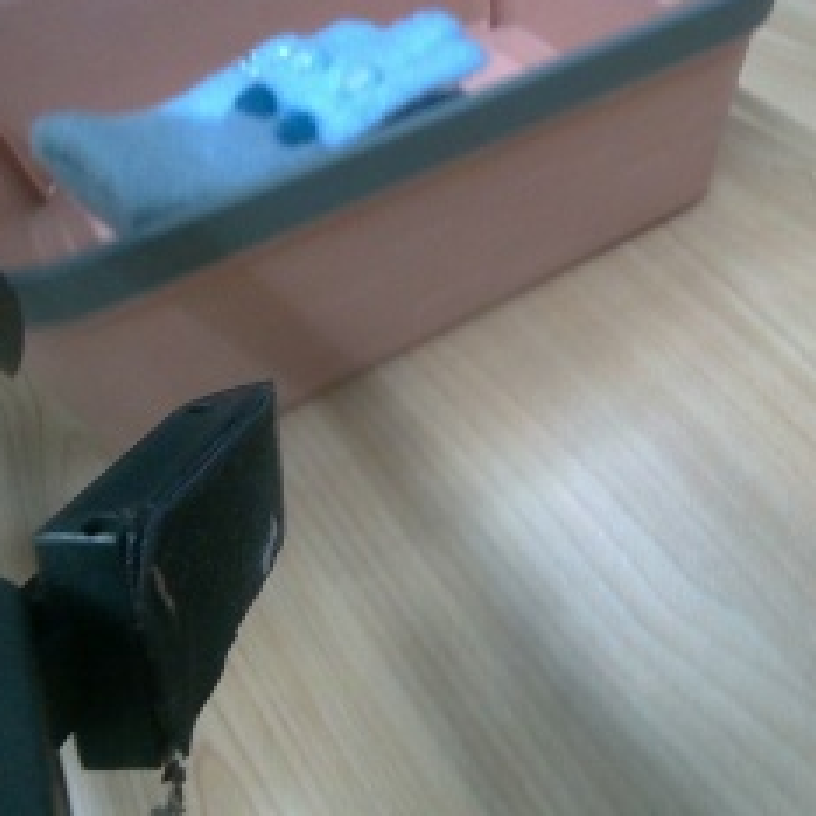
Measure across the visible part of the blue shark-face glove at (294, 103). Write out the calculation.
Real size ≈ 12.8 cm
Endpoints: (62, 183), (473, 42)
Size in pixels = √((473 − 62)² + (183 − 42)²) = 435 px
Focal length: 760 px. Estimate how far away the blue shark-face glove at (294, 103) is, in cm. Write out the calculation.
Depth = focal length × real size / size in pixels = 760 × 12.8 / 435 = 22.4 cm
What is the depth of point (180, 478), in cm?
7.0
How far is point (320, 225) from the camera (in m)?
0.20
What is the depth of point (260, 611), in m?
0.21
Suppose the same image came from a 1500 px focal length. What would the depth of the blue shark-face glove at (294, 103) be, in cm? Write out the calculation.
Depth = focal length × real size / size in pixels = 1500 × 12.8 / 435 = 44.1 cm
